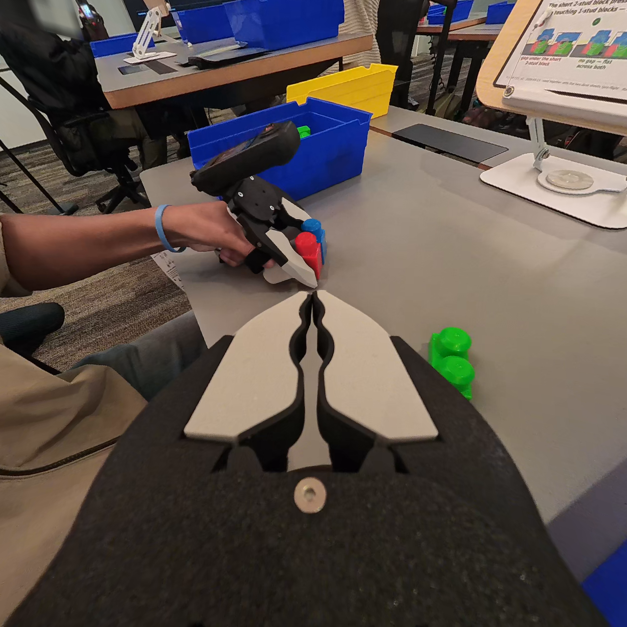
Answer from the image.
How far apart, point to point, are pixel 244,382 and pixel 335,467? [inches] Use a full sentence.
The distance from pixel 244,382 to pixel 335,467 is 7.0 inches.
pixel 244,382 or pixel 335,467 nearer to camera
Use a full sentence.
In the depth comparison of pixel 244,382 and pixel 335,467, the closer one is pixel 244,382.
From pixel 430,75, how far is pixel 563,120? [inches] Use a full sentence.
Going straight from pixel 430,75 to pixel 563,120 covers 181.3 inches.
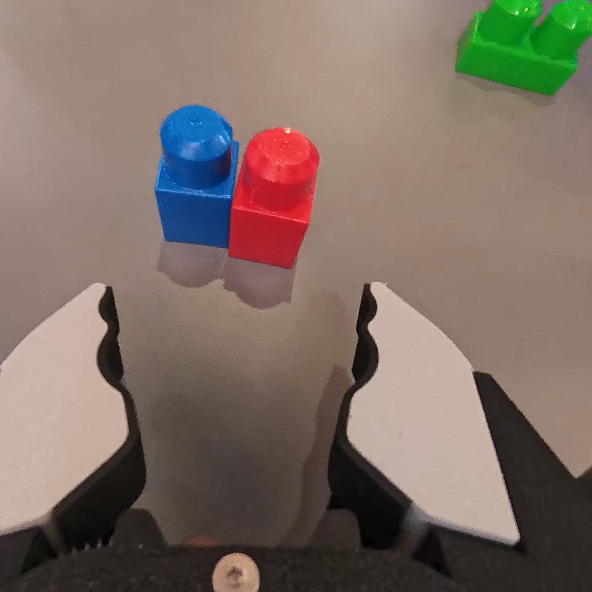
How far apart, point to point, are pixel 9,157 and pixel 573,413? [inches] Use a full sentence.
The distance from pixel 9,157 to pixel 573,413 is 11.5 inches.
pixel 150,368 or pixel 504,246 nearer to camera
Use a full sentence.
In the depth comparison of pixel 150,368 and pixel 504,246, the closer one is pixel 150,368.
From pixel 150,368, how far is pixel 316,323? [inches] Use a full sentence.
Going straight from pixel 150,368 to pixel 316,323 covers 3.0 inches.
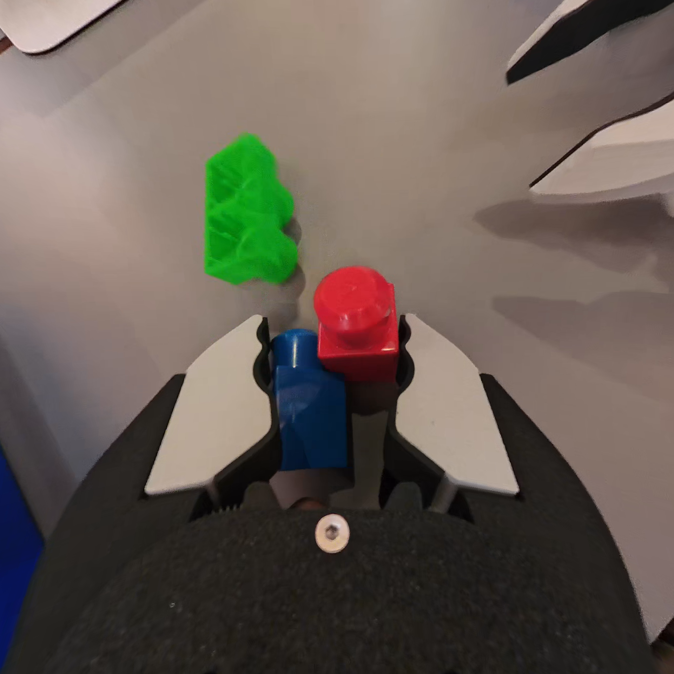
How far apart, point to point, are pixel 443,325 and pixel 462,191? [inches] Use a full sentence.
The distance from pixel 443,325 to pixel 462,191 is 3.3 inches.
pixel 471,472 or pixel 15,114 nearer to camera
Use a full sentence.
In the depth comparison of pixel 471,472 and pixel 15,114, the closer one is pixel 471,472.
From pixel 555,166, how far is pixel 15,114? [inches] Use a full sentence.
Going straight from pixel 555,166 to pixel 15,114 covers 15.1 inches.
